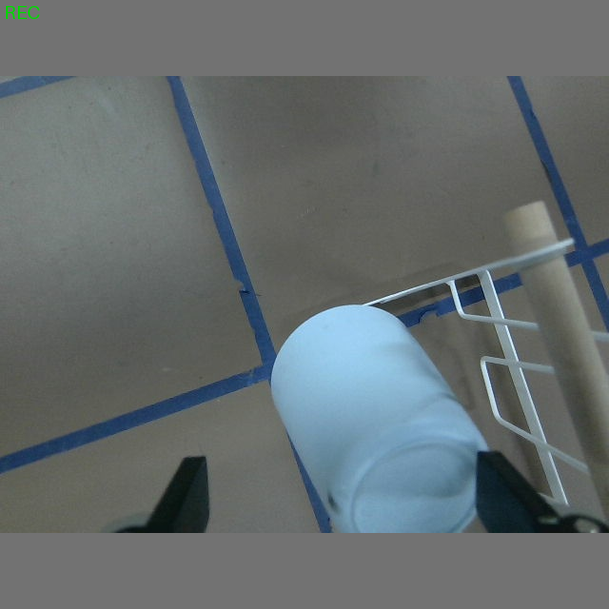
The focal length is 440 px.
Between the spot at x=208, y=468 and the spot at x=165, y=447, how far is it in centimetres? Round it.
3 cm
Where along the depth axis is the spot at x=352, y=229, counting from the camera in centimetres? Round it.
31 cm
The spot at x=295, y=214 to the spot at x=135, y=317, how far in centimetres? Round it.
13 cm
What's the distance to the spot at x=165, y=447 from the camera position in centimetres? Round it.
29 cm
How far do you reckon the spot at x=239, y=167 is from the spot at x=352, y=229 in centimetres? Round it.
9 cm
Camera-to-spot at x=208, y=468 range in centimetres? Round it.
29 cm
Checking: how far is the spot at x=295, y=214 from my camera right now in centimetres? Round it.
31 cm
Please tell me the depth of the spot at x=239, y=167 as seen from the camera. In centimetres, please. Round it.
31 cm
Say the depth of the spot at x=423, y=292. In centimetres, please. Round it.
31 cm
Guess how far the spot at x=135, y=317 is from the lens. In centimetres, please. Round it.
29 cm
